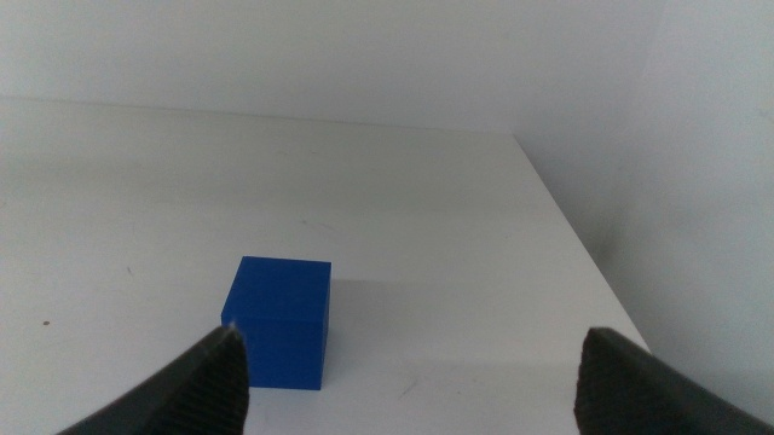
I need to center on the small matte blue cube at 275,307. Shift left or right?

I'd say left.

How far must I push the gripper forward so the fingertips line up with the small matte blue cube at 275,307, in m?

0.141m.

